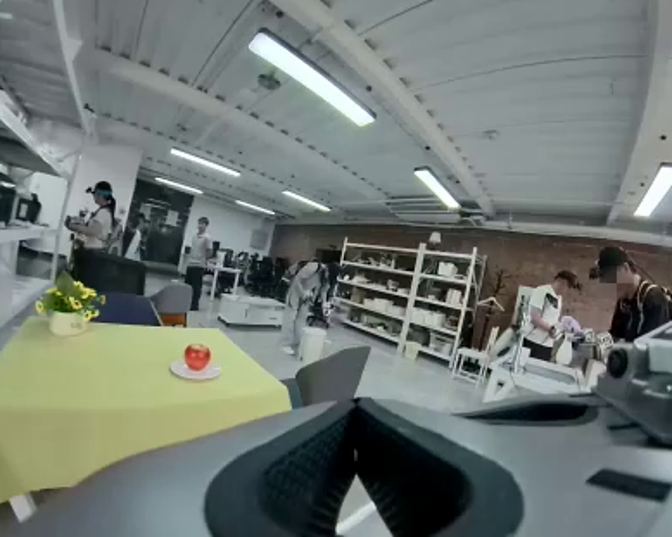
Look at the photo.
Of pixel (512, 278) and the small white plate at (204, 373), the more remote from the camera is pixel (512, 278).
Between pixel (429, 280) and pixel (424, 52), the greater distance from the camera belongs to pixel (429, 280).
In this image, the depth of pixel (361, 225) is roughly 6.20 m.
